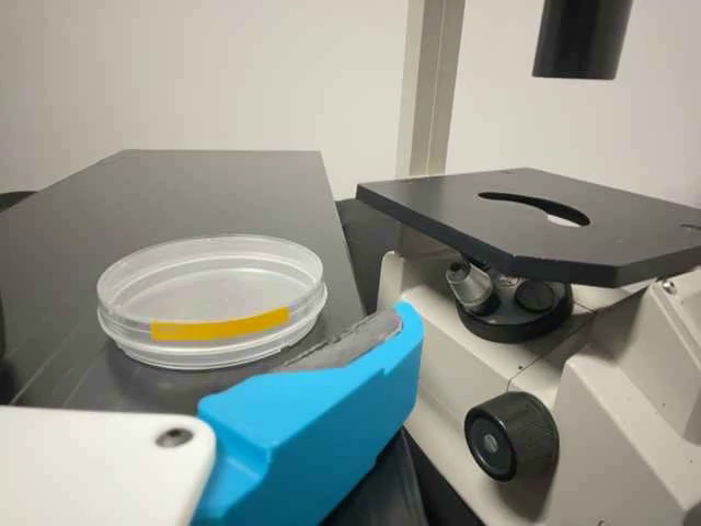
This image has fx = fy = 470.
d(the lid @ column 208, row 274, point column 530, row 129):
39 inches
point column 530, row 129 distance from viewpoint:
42 inches
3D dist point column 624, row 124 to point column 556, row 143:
6 inches
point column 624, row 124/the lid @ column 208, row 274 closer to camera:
the lid @ column 208, row 274
